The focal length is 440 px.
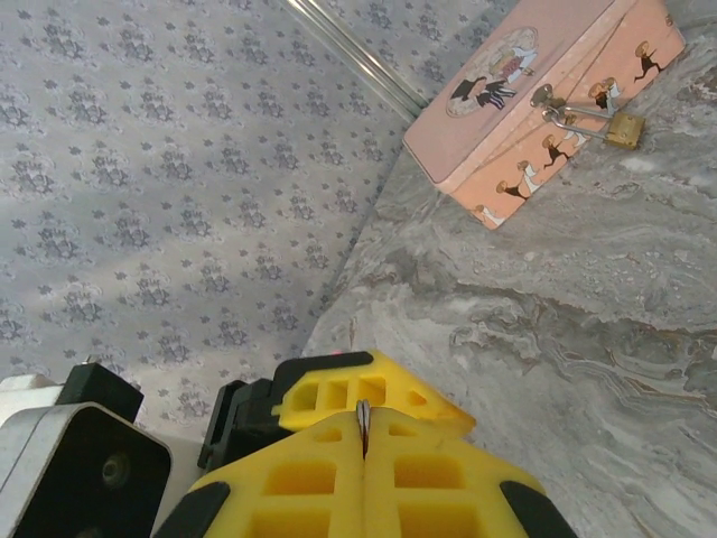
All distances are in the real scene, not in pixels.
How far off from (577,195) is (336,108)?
489mm

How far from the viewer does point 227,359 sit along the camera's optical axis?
0.646 m

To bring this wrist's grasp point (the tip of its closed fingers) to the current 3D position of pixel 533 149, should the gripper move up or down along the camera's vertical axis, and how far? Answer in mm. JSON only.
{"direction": "up", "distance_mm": 148}

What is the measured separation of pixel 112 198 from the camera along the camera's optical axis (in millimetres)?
577

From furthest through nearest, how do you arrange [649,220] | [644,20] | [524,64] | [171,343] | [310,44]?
[310,44] > [171,343] > [524,64] > [644,20] > [649,220]

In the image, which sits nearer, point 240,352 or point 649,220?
point 649,220

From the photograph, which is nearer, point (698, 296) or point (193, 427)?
point (698, 296)

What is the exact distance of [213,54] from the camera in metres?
0.655

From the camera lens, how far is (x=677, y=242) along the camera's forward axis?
30.2 centimetres

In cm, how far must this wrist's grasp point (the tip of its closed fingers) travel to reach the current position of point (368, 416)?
0.9

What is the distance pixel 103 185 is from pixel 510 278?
520mm

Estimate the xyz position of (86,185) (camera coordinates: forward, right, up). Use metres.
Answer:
(0.563, -0.356, 0.108)

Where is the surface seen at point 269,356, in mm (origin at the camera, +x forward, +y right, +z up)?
(679, -142, -137)

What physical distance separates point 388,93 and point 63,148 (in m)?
0.528

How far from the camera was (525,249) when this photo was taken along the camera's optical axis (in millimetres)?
410

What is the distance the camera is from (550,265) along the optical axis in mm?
378

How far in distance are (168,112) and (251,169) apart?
0.454ft

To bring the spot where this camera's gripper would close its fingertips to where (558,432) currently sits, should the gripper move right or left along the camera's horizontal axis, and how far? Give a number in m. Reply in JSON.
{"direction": "right", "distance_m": 0.134}

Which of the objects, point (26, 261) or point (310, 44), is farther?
point (310, 44)

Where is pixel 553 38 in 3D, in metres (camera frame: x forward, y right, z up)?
(0.397, 0.177, 0.210)

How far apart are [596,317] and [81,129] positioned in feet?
2.060

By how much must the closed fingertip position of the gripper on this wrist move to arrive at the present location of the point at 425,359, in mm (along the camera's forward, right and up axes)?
(348, 64, -56)

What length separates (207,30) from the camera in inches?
25.67

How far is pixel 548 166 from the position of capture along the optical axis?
425mm

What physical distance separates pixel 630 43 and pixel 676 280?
0.218m

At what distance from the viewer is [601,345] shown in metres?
0.306

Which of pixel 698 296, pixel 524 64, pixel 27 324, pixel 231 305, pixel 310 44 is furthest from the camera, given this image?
pixel 310 44
